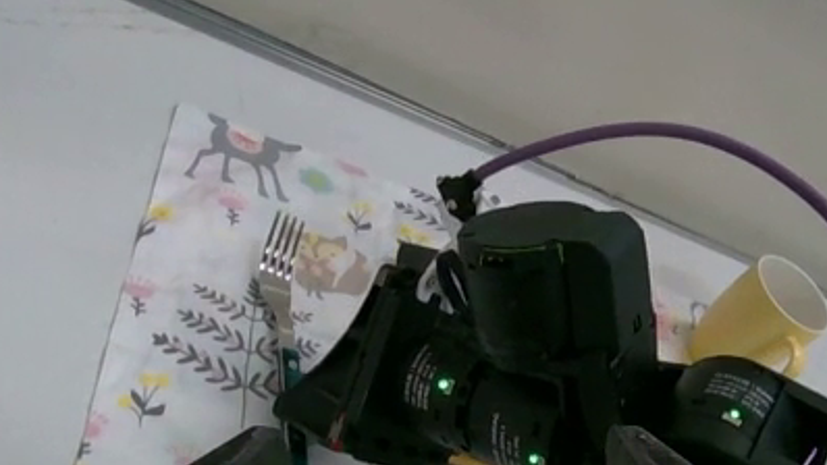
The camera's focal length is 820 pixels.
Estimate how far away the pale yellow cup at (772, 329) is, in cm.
67.9
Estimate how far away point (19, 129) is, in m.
0.499
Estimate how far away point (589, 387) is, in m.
0.314
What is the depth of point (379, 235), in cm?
60.9
